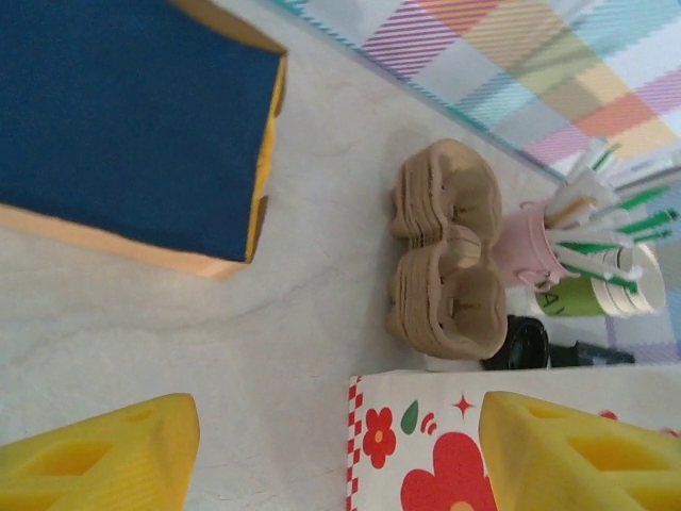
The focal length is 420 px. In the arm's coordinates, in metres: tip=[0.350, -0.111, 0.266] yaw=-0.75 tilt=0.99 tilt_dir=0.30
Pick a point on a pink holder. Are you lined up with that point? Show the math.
Pink holder: pixel (524, 256)
Where the gripper would land, going straight down: (117, 415)
Error right in the picture ≈ 0.368 m
Error up in the picture ≈ 0.161 m
Picture right, in the arm's axes = (cos(yaw), sin(yaw)) = (cos(-0.75), sin(-0.75)) = (0.732, -0.682)
Picture up, in the arm's axes = (-sin(yaw), cos(yaw)) = (0.682, 0.732)
Move = error right * picture right + error up * picture up = 0.368 * (0.732, -0.682) + 0.161 * (0.682, 0.732) = (0.379, -0.133) m
New position = tip + move = (0.350, -0.111) + (0.379, -0.133) = (0.729, -0.244) m
Length of the move = sqrt(0.379^2 + (-0.133)^2) = 0.402 m
Lined up (within 0.02 m)? 0.402 >= 0.02, so no
